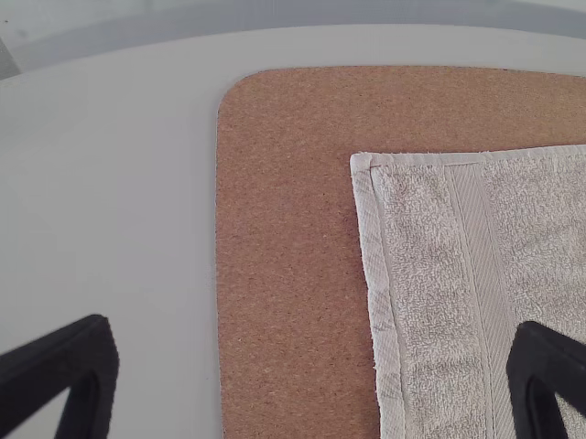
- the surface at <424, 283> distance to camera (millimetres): 290
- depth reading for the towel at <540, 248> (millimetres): 300
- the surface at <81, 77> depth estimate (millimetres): 350
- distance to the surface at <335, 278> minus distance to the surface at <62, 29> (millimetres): -329
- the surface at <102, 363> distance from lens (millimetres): 87
